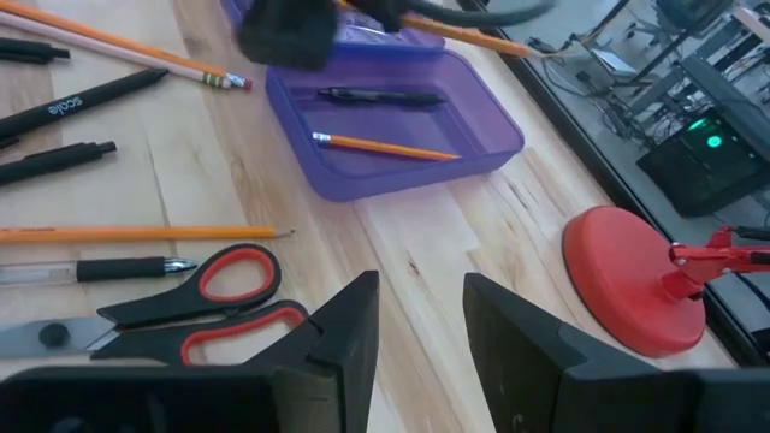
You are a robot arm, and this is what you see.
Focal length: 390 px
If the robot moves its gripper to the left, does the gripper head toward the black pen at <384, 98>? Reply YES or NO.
YES
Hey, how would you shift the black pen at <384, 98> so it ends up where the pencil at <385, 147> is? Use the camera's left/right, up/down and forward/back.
0.1 centimeters to the right, then 5.4 centimeters down, then 3.9 centimeters back
